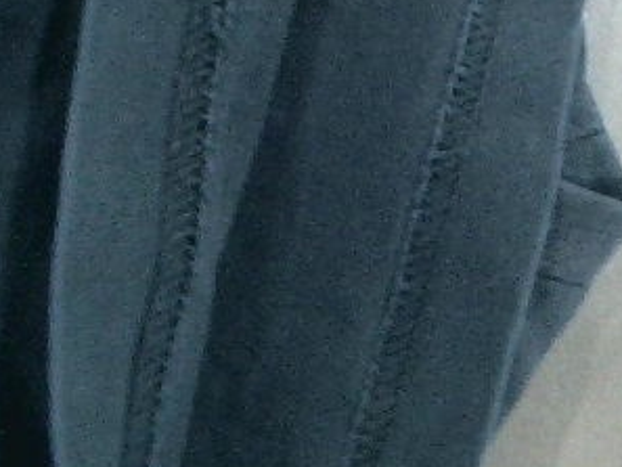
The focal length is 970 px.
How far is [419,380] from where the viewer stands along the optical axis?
5.89 inches

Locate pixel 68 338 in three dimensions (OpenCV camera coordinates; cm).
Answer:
(-3.5, 1.5, 14.4)

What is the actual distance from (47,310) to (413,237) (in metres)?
0.057

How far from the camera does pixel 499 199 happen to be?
0.152 m

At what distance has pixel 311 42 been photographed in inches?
6.01

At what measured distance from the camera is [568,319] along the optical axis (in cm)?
15.9

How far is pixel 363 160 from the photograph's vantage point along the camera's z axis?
152 millimetres

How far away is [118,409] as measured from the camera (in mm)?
146

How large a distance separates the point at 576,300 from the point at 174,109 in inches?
2.82

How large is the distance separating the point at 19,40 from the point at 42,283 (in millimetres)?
37

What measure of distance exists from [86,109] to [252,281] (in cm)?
3.6

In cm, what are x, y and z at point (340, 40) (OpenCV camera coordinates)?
(0.5, -3.1, 15.3)

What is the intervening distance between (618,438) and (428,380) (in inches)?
1.59

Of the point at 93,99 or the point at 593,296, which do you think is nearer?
the point at 93,99

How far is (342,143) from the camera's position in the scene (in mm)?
152

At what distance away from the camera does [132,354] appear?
14.7cm

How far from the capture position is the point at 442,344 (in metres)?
0.150

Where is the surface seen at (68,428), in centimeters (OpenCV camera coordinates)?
(-3.5, 2.8, 14.4)

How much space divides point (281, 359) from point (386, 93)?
45mm
